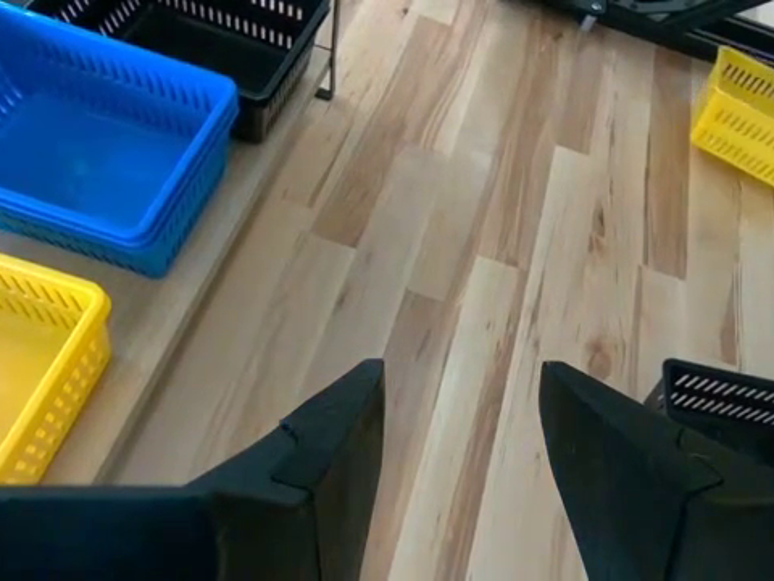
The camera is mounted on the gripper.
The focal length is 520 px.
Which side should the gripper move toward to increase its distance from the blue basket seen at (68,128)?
Right
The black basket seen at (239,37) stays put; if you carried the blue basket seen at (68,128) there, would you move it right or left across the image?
Right
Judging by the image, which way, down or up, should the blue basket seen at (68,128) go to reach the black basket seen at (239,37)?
Up
